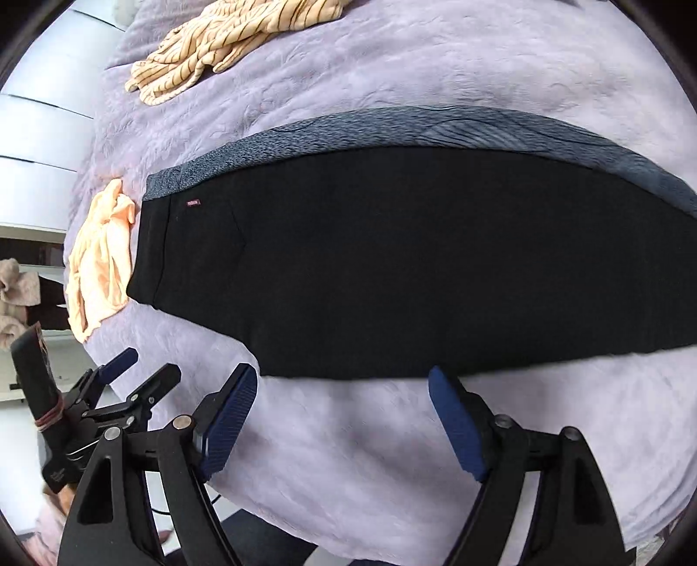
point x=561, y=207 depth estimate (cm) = 12.9
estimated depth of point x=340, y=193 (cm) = 18.8
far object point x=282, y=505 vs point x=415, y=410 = point x=282, y=505
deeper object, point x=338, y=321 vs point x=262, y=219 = point x=262, y=219
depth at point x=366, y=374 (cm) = 17.1
